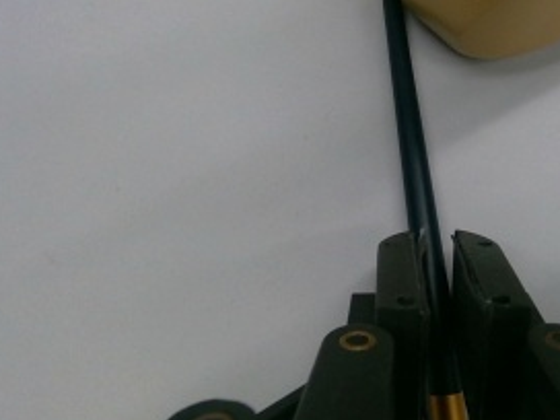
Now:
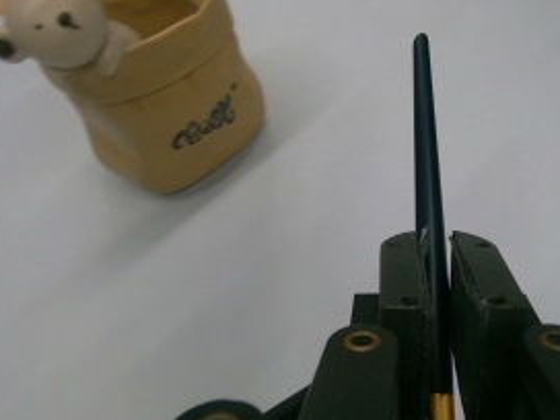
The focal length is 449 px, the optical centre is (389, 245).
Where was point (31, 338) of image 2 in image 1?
[231, 258]
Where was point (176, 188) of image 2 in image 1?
[503, 52]
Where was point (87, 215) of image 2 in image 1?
[330, 59]
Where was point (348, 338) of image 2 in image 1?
on the gripper
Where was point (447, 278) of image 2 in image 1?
on the gripper
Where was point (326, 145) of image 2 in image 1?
out of view
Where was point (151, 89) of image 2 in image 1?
out of view
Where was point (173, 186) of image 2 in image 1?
[504, 47]
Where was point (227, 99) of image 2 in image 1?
out of view
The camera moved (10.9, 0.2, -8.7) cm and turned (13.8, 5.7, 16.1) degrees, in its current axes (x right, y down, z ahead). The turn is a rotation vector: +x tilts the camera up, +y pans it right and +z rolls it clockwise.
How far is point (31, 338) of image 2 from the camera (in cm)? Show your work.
Match in image 1: (231, 258)
Lens distortion: small
With the camera's turn undone = (231, 258) rotated by (-13.8, -5.7, -16.1) degrees = (197, 426)
Shift in x = 197 − 31 = 166 px
Pixels from centre = 197 − 389 = -192 px
Depth = (focal length × move right − pixels from centre × move ahead) ÷ shift = (449 × 10.9 − (-192) × (-8.7)) ÷ 166 = (4894.1 − 1670.4) ÷ 166 = 3223.7 ÷ 166 = 19.4 cm
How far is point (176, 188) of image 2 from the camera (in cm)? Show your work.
Match in image 1: (503, 52)
Lens distortion: small
With the camera's turn undone = (503, 52) rotated by (-13.8, -5.7, -16.1) degrees = (412, 155)
Shift in x = 412 − 176 = 236 px
Pixels from centre = 412 − 389 = 23 px
Depth = (focal length × move right − pixels from centre × move ahead) ÷ shift = (449 × 10.9 − 23 × (-8.7)) ÷ 236 = (4894.1 − (-200.1)) ÷ 236 = 5094.2 ÷ 236 = 21.6 cm
